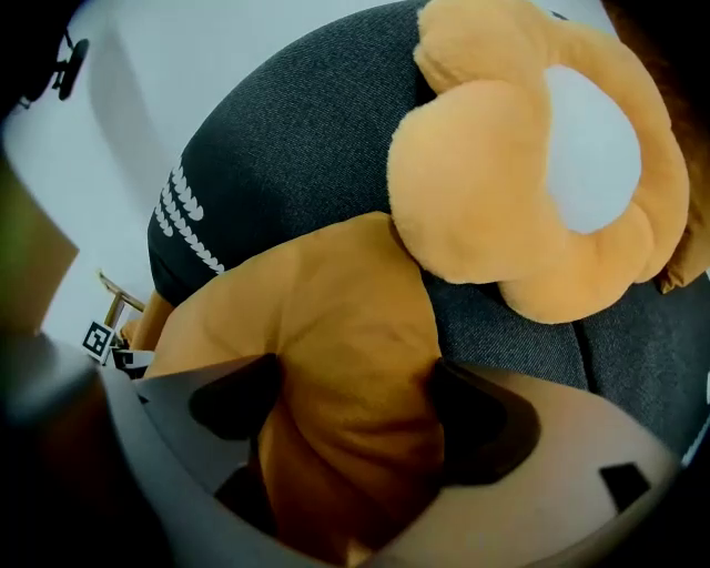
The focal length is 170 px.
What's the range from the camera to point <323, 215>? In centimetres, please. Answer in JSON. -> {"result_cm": 17.2}
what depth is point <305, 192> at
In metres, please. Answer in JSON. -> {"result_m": 0.157}
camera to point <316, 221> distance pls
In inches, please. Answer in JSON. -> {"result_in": 7.0}
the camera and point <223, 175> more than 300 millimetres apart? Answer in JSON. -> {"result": false}
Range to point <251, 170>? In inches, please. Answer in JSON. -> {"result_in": 5.7}
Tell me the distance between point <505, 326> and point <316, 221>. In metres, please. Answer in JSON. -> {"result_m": 0.213}
